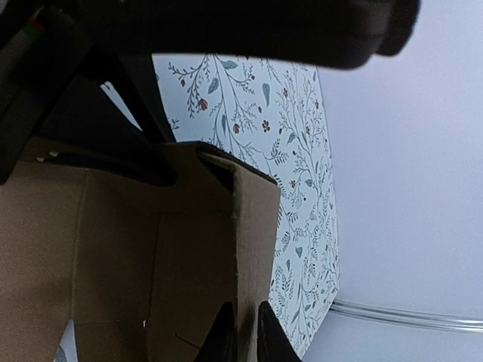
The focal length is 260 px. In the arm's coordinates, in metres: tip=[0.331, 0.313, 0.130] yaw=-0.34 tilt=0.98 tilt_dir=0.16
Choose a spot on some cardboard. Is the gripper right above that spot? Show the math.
Cardboard: at (108, 252)
Where the gripper would land: (117, 255)
Gap right in the image: about -0.008 m
Gap up in the image: about 0.004 m
Image right, in the arm's axes = (cos(yaw), sin(yaw)) = (cos(-0.34), sin(-0.34)) = (0.943, -0.333)
Image up, in the arm's axes = (-sin(yaw), cos(yaw)) = (0.333, 0.943)
Move = gap right * image right + gap up * image up = -0.008 * (0.943, -0.333) + 0.004 * (0.333, 0.943) = (-0.006, 0.006) m
Target = tip + move = (0.331, 0.313) + (-0.006, 0.006) = (0.325, 0.319) m
Distance to move = sqrt((-0.006)^2 + 0.006^2) = 0.008 m
Lined up (within 0.02 m)? 0.008 < 0.02, so yes
